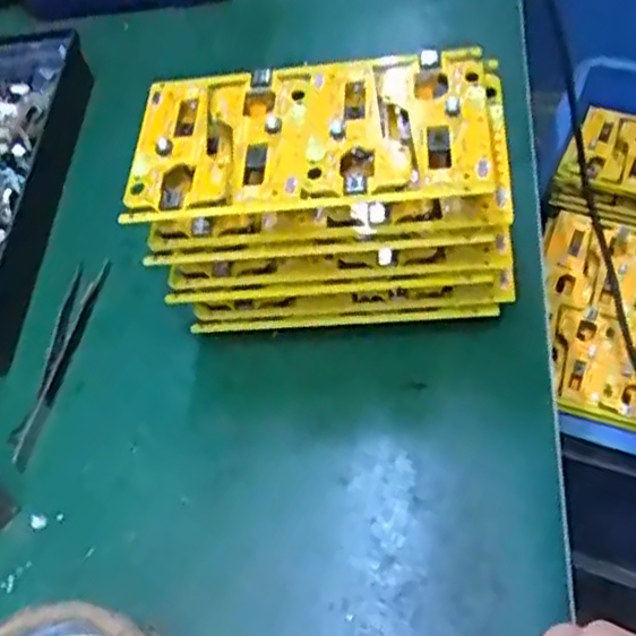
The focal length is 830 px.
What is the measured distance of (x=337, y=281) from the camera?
34.9 centimetres

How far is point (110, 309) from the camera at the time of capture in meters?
0.421

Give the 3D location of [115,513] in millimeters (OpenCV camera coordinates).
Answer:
(-87, 84, 358)

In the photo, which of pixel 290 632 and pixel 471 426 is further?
pixel 471 426

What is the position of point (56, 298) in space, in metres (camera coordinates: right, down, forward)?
(-0.136, -0.010, 0.429)

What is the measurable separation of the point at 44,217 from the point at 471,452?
26.6 cm

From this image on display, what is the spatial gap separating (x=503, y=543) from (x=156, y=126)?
0.722ft

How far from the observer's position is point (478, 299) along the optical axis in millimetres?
360

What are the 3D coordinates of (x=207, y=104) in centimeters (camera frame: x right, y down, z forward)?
(-4.6, -8.9, 34.7)

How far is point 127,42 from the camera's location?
540 millimetres

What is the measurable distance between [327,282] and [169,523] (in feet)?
0.399

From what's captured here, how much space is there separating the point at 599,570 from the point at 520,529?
21.99 inches

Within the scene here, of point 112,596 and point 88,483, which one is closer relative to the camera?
point 112,596

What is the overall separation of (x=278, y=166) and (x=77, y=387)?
16.1 cm

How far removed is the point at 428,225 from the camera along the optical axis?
31.4 centimetres

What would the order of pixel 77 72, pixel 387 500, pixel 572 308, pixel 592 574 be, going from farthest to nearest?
pixel 592 574
pixel 572 308
pixel 77 72
pixel 387 500

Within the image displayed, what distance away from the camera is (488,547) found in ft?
1.077

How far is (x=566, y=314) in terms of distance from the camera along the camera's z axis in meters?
0.629

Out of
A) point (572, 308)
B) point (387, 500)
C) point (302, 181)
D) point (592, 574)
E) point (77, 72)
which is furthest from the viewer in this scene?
point (592, 574)

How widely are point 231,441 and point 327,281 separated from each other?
84 millimetres

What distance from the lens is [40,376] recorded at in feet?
1.321

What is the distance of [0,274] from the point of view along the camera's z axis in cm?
41.8

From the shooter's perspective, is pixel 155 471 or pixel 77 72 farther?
pixel 77 72
